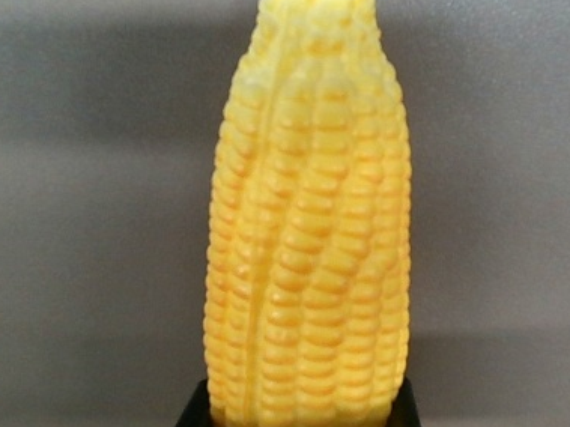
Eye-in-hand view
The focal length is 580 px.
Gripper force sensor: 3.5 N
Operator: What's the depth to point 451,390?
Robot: About 16.7cm
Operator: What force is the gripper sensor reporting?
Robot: 3.5 N
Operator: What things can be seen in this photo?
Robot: A yellow ear of corn, a plain grey surface behind it, and dark gripper tips at the bottom edge.
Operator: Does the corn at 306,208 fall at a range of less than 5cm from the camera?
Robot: No
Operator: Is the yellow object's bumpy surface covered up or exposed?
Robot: Its bumpy surface is exposed.
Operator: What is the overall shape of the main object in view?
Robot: It is long and rounded, narrowing toward the top.
